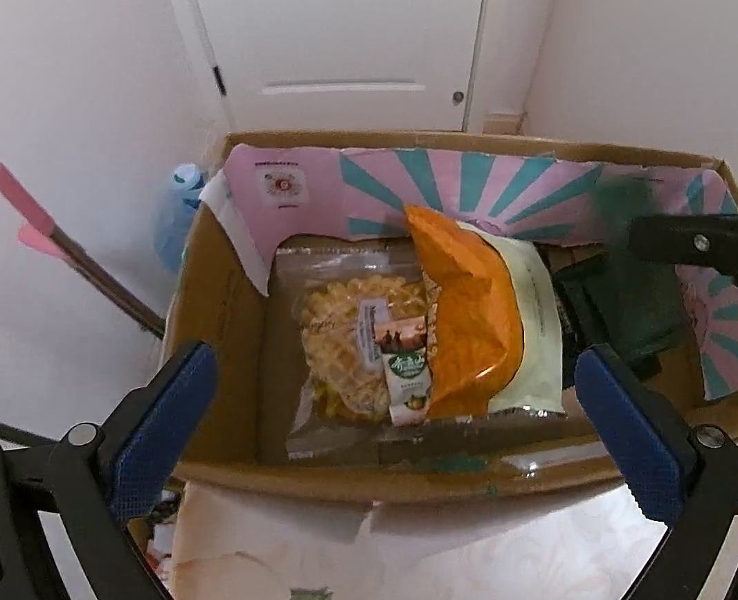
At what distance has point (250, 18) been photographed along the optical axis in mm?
891

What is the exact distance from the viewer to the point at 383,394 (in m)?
0.224

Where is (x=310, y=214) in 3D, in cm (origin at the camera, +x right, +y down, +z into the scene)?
(-3.7, -5.3, 26.1)

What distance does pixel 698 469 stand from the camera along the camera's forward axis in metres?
0.058

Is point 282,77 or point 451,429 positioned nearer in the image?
point 451,429

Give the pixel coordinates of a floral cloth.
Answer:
(433, 583)

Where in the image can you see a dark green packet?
(626, 312)

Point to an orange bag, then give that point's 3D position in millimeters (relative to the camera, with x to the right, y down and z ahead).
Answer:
(467, 305), at (48, 3, 203)

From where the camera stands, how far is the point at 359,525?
0.516ft

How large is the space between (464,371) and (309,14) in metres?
1.034

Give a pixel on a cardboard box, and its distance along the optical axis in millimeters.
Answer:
(218, 325), 204 millimeters

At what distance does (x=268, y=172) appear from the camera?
0.754ft

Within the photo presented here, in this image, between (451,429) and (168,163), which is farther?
(168,163)

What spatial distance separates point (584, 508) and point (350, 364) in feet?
0.557

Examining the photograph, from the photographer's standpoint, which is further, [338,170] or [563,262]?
[563,262]

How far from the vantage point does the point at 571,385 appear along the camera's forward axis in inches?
9.58

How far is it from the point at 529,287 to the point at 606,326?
84 mm

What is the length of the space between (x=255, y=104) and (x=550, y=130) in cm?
87.5

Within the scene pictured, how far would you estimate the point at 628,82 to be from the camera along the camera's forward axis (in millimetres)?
576

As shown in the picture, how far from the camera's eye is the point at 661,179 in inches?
8.20

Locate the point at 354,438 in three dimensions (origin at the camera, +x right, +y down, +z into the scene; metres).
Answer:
(-0.009, 0.077, 0.228)

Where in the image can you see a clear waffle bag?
(343, 346)
